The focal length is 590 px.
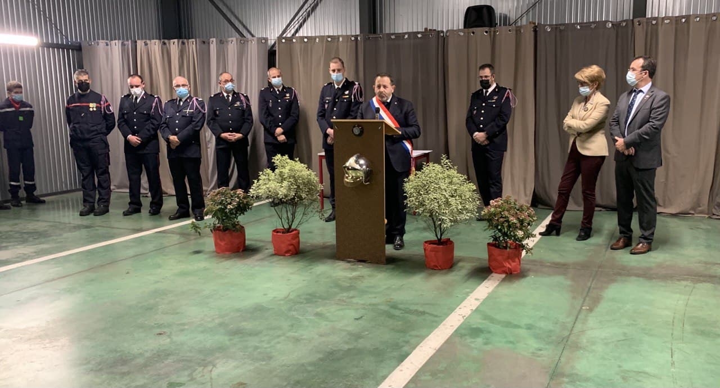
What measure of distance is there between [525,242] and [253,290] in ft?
7.02

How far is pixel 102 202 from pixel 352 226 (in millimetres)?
3946

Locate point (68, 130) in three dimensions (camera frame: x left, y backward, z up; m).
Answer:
(4.32, -8.78, 0.95)

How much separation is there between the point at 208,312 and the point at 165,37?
7134mm

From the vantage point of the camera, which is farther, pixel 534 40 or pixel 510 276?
pixel 534 40

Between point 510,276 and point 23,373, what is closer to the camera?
point 23,373

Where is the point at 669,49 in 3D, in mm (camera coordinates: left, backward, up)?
(-3266, -6262, 1524)

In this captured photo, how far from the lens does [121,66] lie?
28.0 ft

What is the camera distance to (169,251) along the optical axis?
530 centimetres

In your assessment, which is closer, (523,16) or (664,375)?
(664,375)

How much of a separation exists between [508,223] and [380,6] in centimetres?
478

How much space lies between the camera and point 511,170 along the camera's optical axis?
707 centimetres

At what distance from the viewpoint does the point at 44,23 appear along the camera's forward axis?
8289 millimetres

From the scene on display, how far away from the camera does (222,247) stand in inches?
203

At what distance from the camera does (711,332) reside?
324cm

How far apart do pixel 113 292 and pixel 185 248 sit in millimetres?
1253

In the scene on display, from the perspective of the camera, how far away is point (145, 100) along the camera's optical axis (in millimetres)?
6941

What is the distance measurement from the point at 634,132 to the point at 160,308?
3.77 m

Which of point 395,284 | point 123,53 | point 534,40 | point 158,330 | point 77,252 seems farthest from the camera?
point 123,53

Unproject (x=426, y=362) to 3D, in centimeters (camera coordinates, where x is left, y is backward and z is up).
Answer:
(-33, -295, -84)

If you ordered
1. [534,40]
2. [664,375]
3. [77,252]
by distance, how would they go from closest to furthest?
[664,375] → [77,252] → [534,40]

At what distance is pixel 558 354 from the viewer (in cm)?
301

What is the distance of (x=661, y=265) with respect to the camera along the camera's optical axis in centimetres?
455
